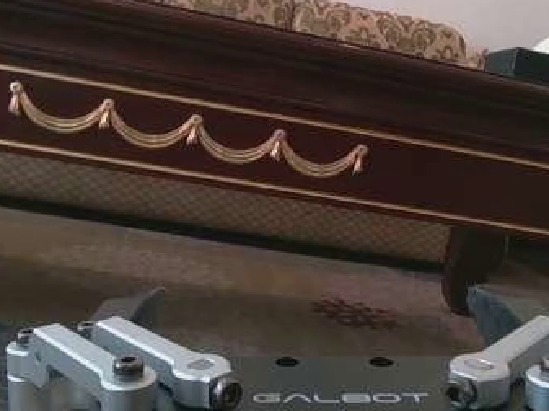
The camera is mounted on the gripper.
The segment joining the spot at pixel (377, 121) and the table at (264, 93) has a length of 0.15 meters.
The segment joining the spot at pixel (445, 30) and the spot at pixel (355, 8) has a length of 0.39 meters.
The segment joining the spot at pixel (450, 38) and the spot at pixel (401, 338) has a length of 1.68 meters.
The segment joining the spot at pixel (140, 77) and the spot at pixel (194, 331) has a length of 0.54 meters.
From the viewpoint of this photo, the table at (264, 93) is 0.81 meters away.
Comparing the spot at pixel (401, 338) with the spot at pixel (445, 30), the nearer to the camera is the spot at pixel (401, 338).
How much farther the spot at pixel (355, 8) is than the spot at pixel (377, 121) from the camera: 1.76 meters.
From the viewpoint of this photo, the spot at pixel (194, 331) is 1.17 meters away.
